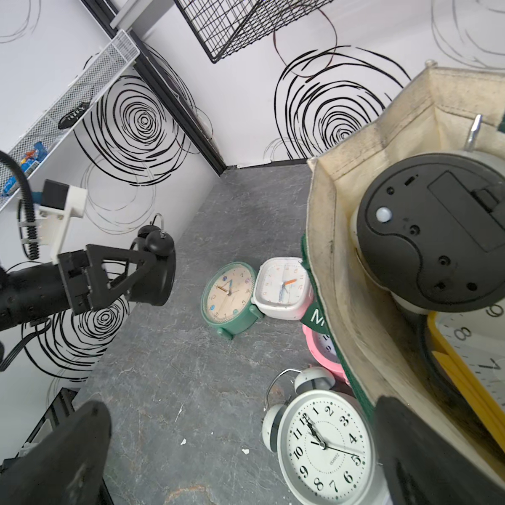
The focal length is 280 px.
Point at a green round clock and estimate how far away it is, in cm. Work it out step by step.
Position in the image: (231, 312)
Opposite edges: (205, 319), (254, 283)
Apparent size = sqrt((254 - 205)^2 + (319 - 283)^2) = 61 px
True size ≈ 11.1 cm
Distance from the camera = focal length * true size / apparent size = 280 * 11.1 / 61 = 51.0 cm
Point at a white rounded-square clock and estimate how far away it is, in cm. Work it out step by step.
Position in the image: (281, 293)
Opposite edges: (277, 318), (293, 257)
Apparent size = sqrt((293 - 277)^2 + (318 - 257)^2) = 63 px
True size ≈ 9.7 cm
Distance from the camera = focal length * true size / apparent size = 280 * 9.7 / 63 = 43.1 cm
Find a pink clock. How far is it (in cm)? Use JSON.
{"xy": [321, 344], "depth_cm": 37.3}
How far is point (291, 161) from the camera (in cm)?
73.0
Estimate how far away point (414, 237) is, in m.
0.226
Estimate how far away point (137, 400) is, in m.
0.548
